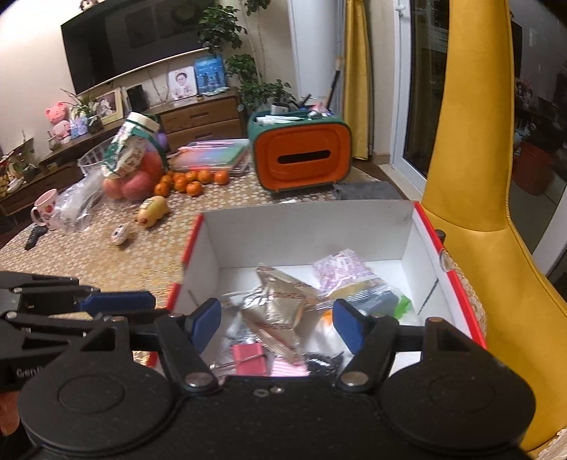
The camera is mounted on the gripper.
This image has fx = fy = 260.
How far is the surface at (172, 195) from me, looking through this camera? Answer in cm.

57.4 cm

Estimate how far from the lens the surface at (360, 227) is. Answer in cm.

32.5 cm

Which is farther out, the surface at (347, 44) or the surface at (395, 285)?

the surface at (347, 44)

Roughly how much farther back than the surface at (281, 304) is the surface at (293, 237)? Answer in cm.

7.0 cm

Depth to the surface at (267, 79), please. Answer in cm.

153.4 cm

